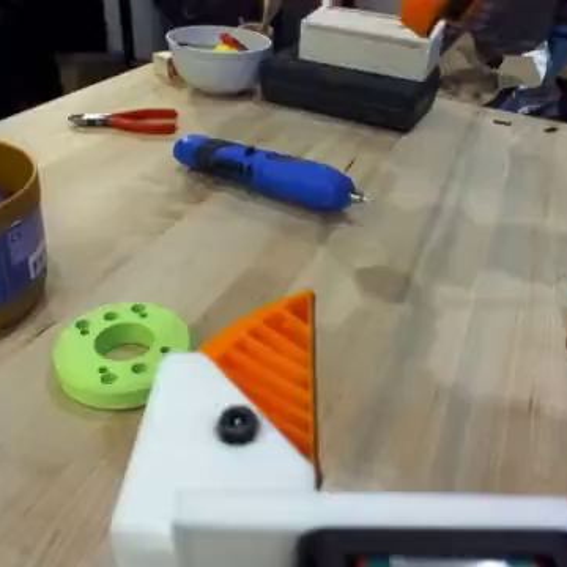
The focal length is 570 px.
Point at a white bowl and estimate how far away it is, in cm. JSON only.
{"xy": [216, 71], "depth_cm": 80.3}
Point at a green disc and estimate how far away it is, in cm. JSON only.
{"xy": [104, 378], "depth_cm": 35.8}
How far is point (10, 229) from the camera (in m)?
0.367
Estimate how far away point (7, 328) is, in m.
0.410
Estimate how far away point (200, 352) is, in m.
0.163
